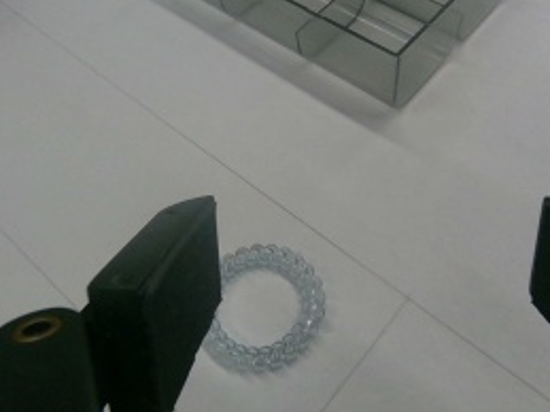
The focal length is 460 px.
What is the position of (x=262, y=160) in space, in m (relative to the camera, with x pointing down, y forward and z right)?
(-0.023, 0.234, -0.005)

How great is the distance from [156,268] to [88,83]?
0.23 meters

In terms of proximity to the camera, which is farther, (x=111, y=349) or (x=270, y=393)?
(x=270, y=393)

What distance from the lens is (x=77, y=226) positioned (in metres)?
0.23

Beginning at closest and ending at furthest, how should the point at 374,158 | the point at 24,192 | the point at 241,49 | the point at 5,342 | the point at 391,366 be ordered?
1. the point at 5,342
2. the point at 391,366
3. the point at 374,158
4. the point at 24,192
5. the point at 241,49

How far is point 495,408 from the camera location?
16.5cm

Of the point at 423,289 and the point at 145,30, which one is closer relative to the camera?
the point at 423,289

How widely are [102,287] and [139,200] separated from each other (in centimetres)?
17.1

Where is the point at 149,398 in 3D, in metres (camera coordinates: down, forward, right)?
(0.029, 0.073, -0.019)

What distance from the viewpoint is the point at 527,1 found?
0.26m

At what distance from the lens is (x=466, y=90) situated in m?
0.23

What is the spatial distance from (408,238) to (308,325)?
0.193 ft

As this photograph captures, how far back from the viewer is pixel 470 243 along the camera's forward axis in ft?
0.64

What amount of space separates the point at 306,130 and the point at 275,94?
31mm

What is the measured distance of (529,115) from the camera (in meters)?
0.22

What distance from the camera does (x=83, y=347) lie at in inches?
2.58

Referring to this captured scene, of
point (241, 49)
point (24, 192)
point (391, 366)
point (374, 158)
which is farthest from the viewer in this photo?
point (241, 49)

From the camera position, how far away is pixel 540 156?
21.1 cm

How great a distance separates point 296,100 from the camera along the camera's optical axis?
0.25m

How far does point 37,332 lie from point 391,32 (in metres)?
0.24

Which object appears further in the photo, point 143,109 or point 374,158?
point 143,109

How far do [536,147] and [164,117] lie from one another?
7.58 inches

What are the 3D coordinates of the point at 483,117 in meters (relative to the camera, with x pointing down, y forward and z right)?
(-0.045, 0.226, 0.107)
